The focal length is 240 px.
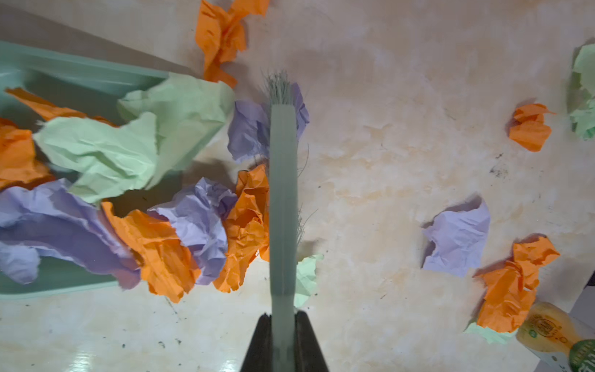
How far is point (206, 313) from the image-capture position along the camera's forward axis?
0.221 m

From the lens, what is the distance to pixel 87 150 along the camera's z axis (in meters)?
0.137

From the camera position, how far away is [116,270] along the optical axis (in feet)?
0.518

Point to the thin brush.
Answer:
(284, 206)

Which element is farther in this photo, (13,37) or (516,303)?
(516,303)

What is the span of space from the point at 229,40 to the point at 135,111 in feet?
0.250

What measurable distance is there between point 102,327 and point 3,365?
7.7cm

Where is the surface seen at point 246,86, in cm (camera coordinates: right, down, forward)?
(-3.9, -7.0, 18.3)

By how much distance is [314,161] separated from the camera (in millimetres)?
214

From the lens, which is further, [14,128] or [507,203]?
[507,203]

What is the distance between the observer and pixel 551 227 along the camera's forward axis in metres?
0.330

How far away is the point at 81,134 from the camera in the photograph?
0.134 meters

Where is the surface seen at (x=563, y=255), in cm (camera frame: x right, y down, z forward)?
(35.4, 8.7, 35.1)

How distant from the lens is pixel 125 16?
151 millimetres

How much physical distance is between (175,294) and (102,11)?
0.181 meters

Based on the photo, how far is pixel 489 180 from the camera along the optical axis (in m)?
0.279

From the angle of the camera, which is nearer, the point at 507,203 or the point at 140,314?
the point at 140,314

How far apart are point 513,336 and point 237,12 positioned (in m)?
0.508
